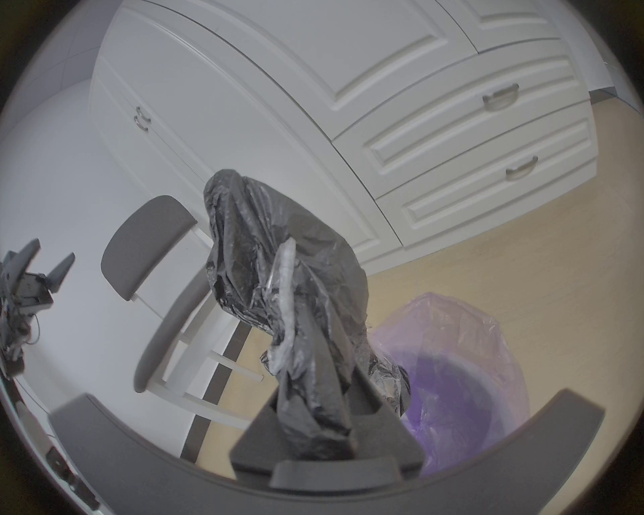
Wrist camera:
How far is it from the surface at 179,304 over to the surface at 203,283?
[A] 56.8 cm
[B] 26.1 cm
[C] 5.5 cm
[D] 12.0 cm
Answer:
C
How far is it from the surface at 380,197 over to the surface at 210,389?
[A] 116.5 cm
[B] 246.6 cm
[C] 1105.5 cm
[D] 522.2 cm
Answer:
A
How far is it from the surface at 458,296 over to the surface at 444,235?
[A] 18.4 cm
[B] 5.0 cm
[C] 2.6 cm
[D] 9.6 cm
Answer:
A
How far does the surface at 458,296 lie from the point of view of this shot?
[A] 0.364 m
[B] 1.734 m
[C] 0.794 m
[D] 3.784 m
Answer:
A
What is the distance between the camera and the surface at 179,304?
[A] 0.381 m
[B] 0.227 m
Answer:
B
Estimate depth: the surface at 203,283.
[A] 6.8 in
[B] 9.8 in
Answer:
B
